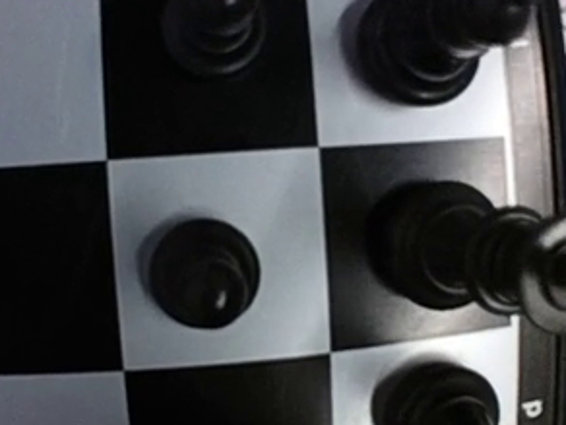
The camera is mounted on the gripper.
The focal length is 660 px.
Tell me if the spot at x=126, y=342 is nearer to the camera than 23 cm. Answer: yep
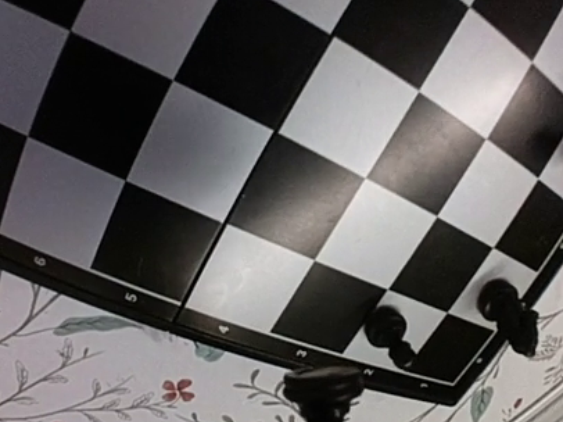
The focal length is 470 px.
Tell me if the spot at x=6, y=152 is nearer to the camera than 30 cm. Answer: yep
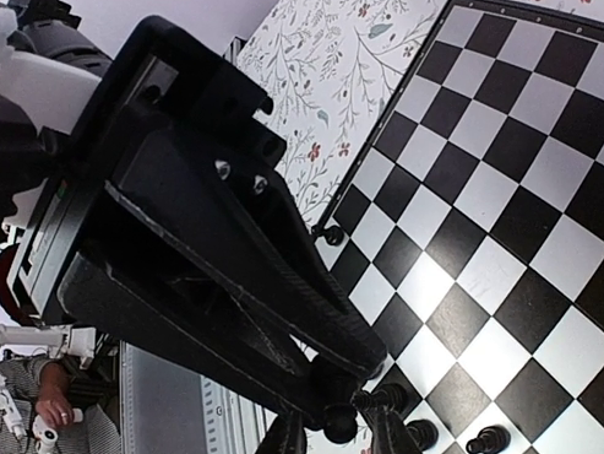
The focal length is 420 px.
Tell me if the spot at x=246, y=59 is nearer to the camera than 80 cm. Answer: yep
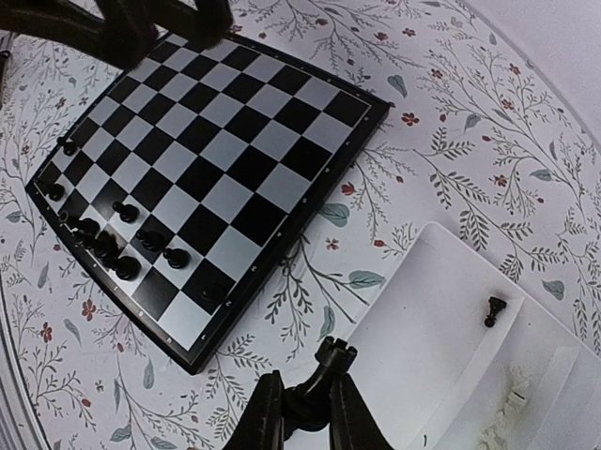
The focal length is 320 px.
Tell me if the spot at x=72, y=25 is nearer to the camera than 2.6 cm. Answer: nope
